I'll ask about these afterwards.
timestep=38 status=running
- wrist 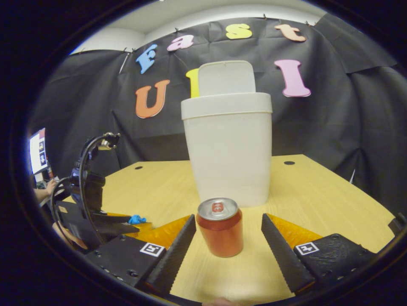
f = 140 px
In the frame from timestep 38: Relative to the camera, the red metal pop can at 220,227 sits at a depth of 146 mm.
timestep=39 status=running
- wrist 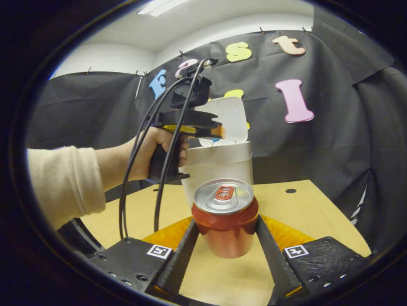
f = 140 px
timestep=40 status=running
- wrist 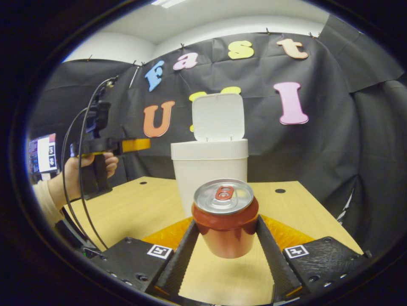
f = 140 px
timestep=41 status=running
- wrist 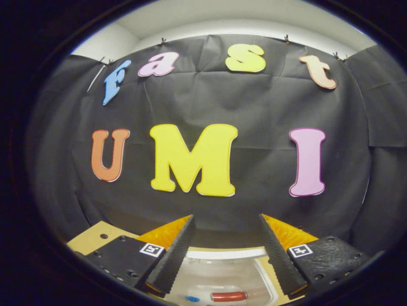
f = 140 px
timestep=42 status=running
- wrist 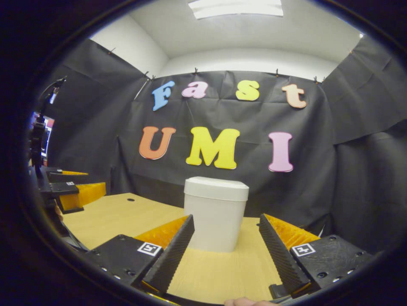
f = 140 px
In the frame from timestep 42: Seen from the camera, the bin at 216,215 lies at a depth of 370 mm.
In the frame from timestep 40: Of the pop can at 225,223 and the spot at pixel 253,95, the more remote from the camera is the spot at pixel 253,95.
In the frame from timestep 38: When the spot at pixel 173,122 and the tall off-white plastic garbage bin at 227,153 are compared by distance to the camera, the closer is the tall off-white plastic garbage bin at 227,153.
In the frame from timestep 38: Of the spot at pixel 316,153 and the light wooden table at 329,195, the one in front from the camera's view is the light wooden table at 329,195.
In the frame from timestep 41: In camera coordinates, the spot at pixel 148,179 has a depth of 541 mm.
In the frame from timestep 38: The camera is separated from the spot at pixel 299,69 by 480 mm.
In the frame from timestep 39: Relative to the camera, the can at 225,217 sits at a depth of 98 mm.
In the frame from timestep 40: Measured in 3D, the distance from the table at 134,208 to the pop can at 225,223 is 592 mm.
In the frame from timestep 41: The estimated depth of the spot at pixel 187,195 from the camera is 517 mm.
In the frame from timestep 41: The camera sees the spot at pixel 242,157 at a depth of 474 mm.
